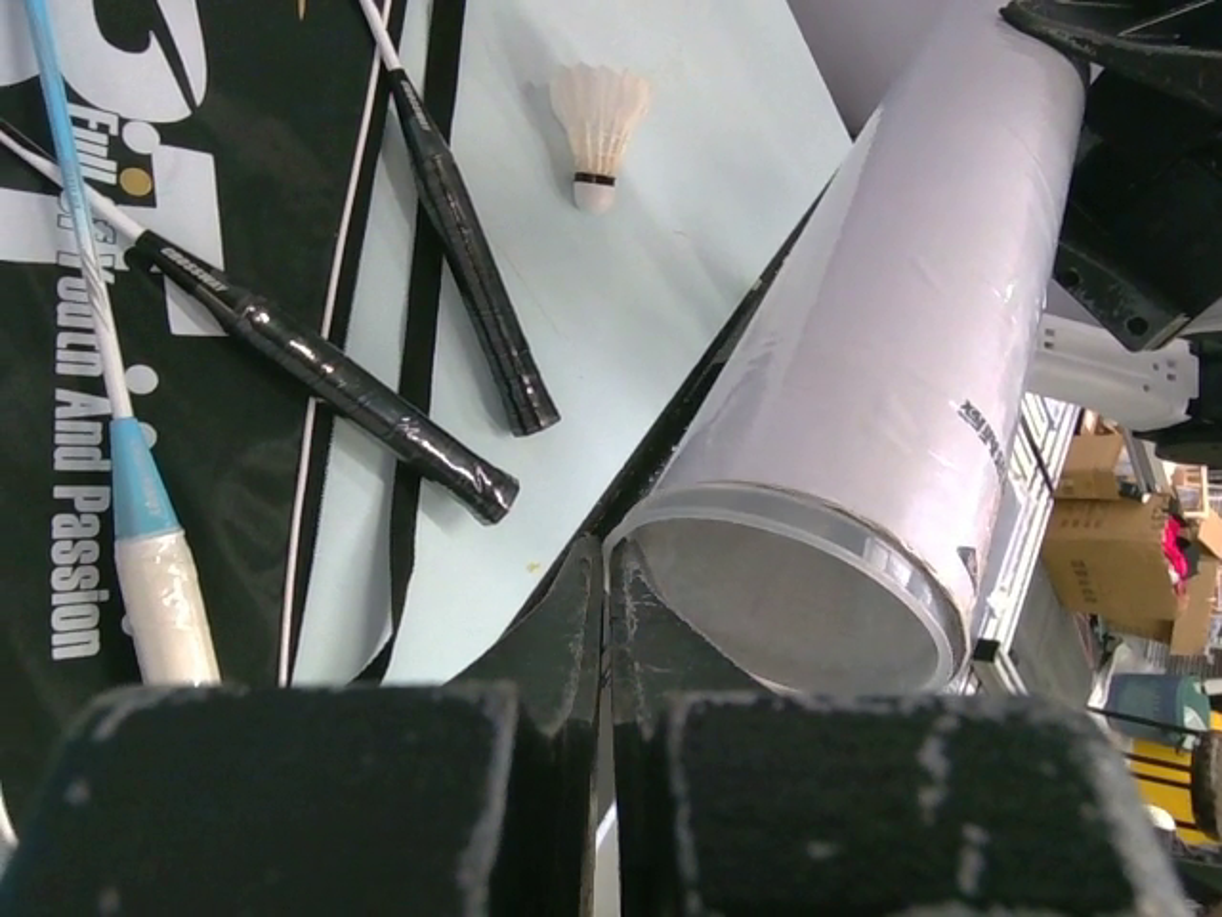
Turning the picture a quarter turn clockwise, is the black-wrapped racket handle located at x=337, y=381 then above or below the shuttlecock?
Above.

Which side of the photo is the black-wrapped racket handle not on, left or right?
Right.

